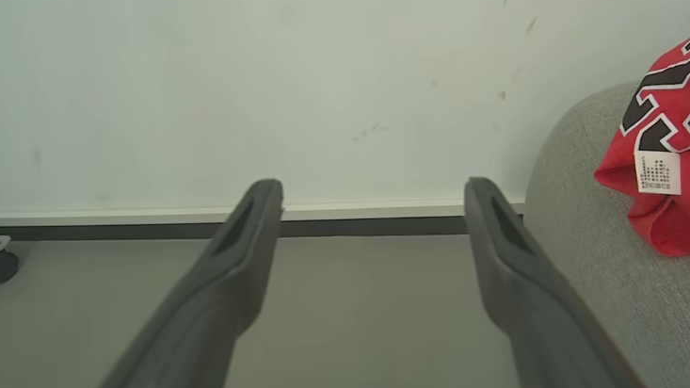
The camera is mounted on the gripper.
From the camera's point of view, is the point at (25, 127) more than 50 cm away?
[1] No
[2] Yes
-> [2] Yes
